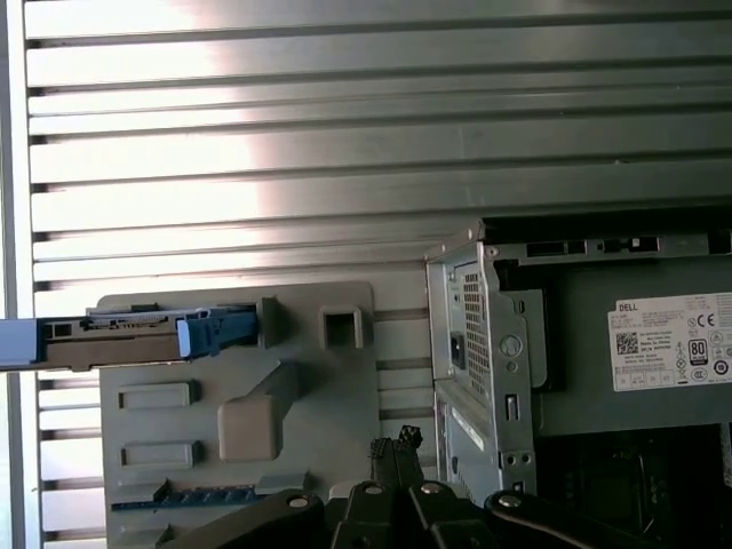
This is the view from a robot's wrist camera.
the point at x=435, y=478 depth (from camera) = 0.36m
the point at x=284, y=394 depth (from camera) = 0.30m
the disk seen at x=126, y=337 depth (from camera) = 0.21m
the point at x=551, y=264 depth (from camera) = 0.20m
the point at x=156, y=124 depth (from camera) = 0.37m
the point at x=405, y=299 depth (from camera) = 0.37m
